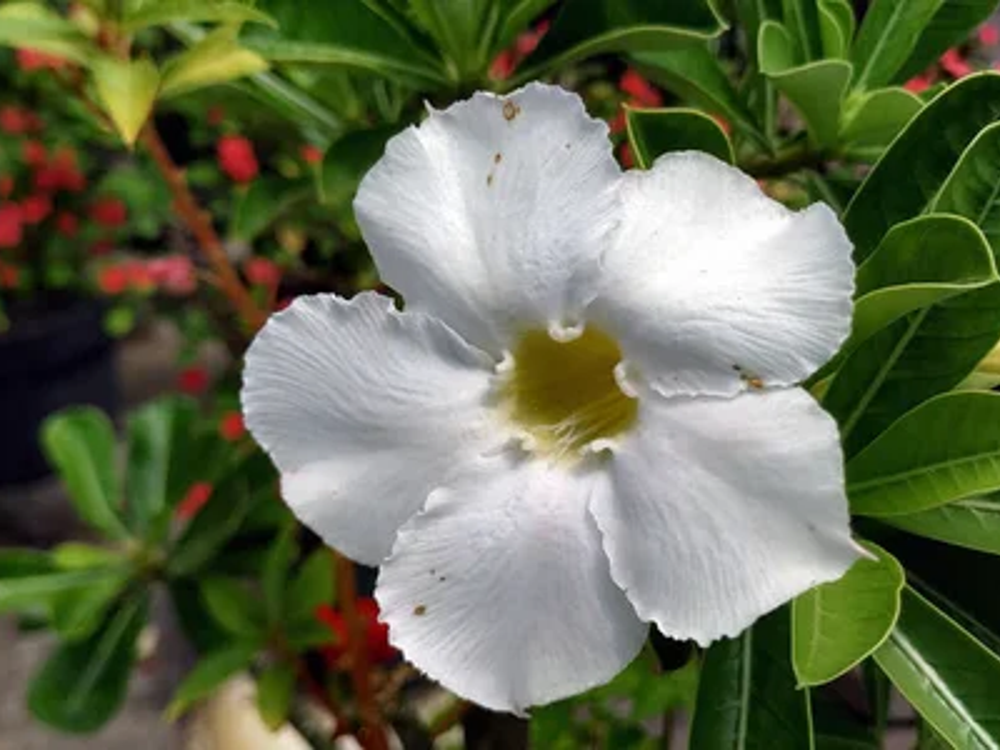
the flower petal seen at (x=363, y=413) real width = 3 cm
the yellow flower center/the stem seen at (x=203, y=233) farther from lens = the stem
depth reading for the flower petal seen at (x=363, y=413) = 23 cm
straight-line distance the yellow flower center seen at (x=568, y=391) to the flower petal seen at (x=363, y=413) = 3 cm
